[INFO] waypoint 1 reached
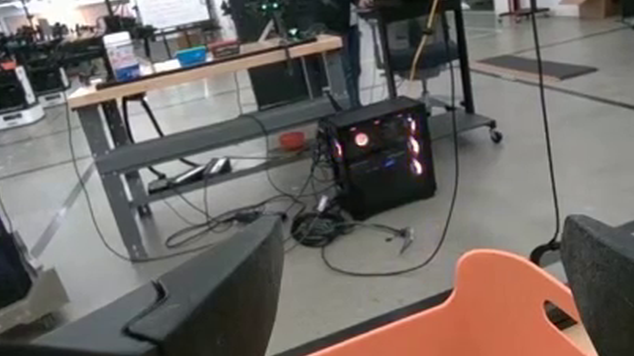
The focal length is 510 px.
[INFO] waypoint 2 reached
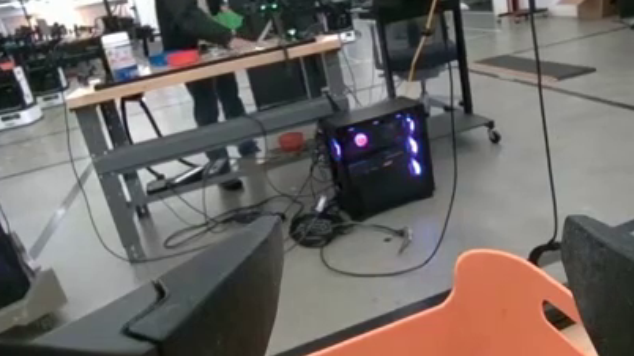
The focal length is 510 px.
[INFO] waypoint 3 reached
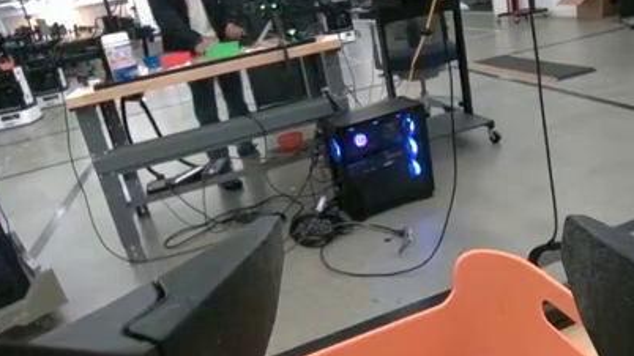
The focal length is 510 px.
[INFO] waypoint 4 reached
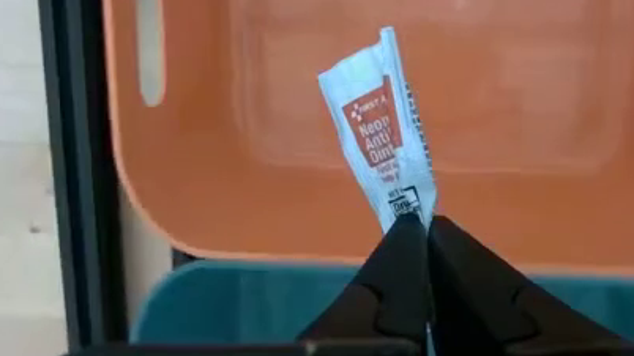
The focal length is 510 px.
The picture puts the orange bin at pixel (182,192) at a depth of 0.19 m.
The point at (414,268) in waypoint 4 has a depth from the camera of 0.08 m.
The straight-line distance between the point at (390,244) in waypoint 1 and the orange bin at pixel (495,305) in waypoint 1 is 1.55 m.
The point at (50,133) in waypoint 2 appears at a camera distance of 4.51 m.
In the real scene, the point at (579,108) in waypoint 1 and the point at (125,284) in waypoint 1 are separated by 2.36 m, point to point.
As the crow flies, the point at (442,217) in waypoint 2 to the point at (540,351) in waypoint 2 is 1.82 m.
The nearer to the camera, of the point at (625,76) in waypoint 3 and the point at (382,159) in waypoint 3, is the point at (382,159) in waypoint 3.
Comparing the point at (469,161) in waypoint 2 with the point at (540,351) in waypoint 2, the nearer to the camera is the point at (540,351) in waypoint 2.
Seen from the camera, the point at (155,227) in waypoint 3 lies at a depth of 2.56 m.
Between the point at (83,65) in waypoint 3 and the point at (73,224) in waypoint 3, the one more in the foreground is the point at (73,224) in waypoint 3.
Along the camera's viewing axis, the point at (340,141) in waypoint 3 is 2.15 m out.
